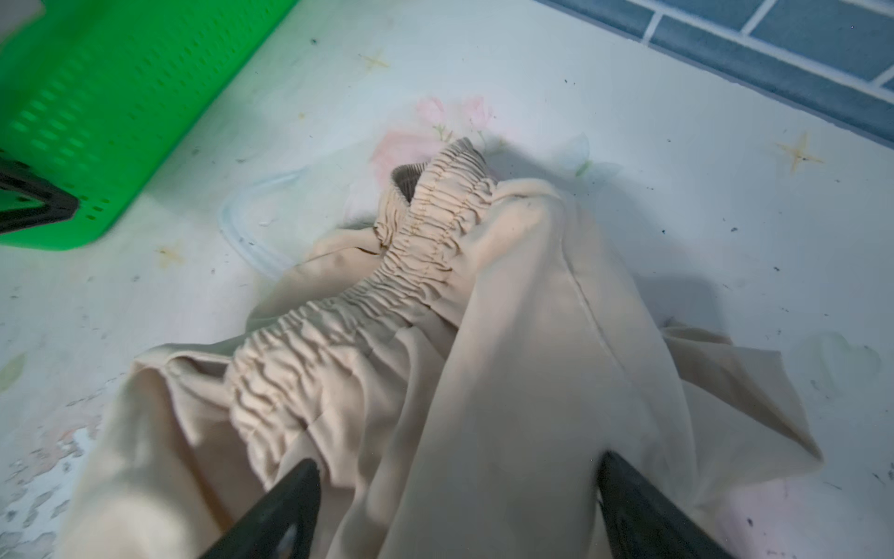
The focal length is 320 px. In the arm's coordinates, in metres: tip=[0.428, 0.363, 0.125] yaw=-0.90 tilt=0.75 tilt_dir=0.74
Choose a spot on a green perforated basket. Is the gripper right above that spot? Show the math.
Green perforated basket: pixel (113, 72)
Where the gripper would land: (461, 425)
Offset right in the picture ≈ -0.226 m
Offset up in the picture ≈ 0.210 m
Picture right, in the arm's axes = (cos(yaw), sin(yaw)) = (cos(-0.90), sin(-0.90)) = (0.622, -0.783)
Picture up, in the arm's axes = (-sin(yaw), cos(yaw)) = (0.783, 0.622)
Move = offset right × picture right + offset up × picture up = -0.226 × (0.622, -0.783) + 0.210 × (0.783, 0.622) = (0.024, 0.308) m
Target = tip + move = (0.428, 0.363) + (0.024, 0.308) = (0.452, 0.671) m
Length of the move = √(0.024² + 0.308²) = 0.309 m
Lined up (within 0.02 m)? 0.309 ≥ 0.02, so no
